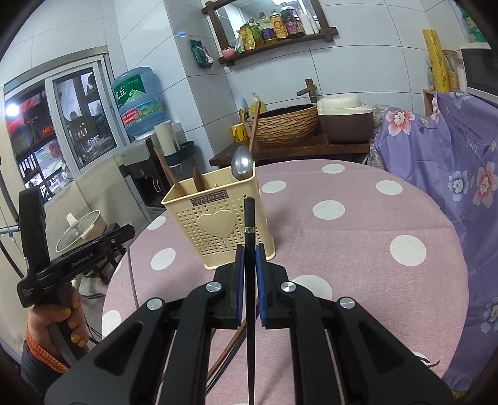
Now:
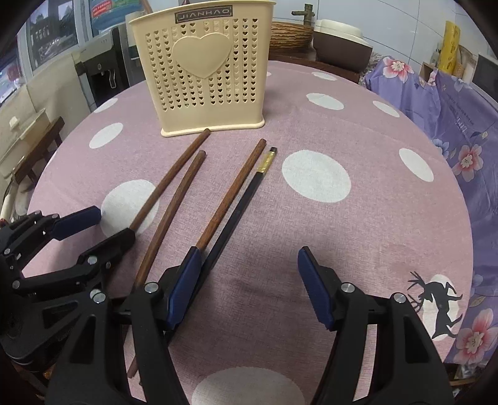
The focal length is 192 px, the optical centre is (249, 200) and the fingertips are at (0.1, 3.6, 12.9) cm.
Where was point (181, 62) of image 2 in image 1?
[206, 229]
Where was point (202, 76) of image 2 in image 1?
[223, 236]
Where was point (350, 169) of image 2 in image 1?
[334, 285]
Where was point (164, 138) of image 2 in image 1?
[207, 270]
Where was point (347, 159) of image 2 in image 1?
[334, 275]
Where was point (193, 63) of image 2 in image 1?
[214, 229]
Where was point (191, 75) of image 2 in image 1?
[215, 236]
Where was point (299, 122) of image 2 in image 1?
[302, 246]
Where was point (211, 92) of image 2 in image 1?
[232, 244]
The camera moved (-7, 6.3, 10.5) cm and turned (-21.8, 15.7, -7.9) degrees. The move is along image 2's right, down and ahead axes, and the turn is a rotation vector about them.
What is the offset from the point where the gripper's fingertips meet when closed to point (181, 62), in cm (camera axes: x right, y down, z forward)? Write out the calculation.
In image 1: (206, 229)
Lens distortion: too large to triangulate
Depth by eye: about 14.3 cm
Right of the camera: about -6.6 cm
Down from the camera: about -13.6 cm
From the fingertips = (right, down, depth) - fingertips = (-6.6, -13.6, 14.3) - (0.1, 3.6, 12.9) = (-6.7, -17.2, 1.4) cm
Is that point where the fingertips would close? no
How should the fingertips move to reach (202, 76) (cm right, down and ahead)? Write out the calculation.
In image 1: (223, 236)
Lens distortion: too large to triangulate
Depth by eye: about 16.1 cm
Right of the camera: about -4.8 cm
Down from the camera: about -12.7 cm
From the fingertips = (right, down, depth) - fingertips = (-4.8, -12.7, 16.1) - (0.1, 3.6, 12.9) = (-4.9, -16.3, 3.2) cm
Is that point where the fingertips would close? no
